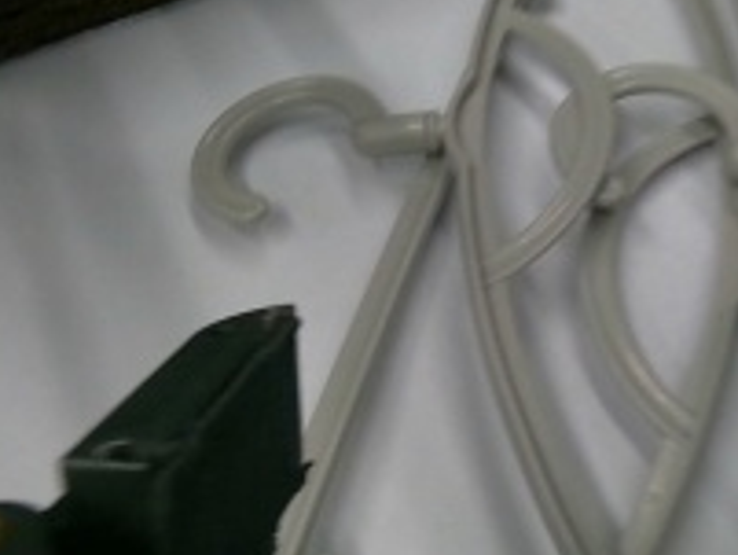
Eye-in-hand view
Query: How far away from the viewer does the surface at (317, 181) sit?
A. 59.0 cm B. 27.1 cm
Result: B
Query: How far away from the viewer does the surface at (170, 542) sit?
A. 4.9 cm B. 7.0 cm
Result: B
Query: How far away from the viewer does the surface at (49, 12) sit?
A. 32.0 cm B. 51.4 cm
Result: A
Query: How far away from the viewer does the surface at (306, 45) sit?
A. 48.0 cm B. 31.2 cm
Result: B
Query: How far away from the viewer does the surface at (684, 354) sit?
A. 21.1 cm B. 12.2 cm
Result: A
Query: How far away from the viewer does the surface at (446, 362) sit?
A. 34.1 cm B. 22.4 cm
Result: B
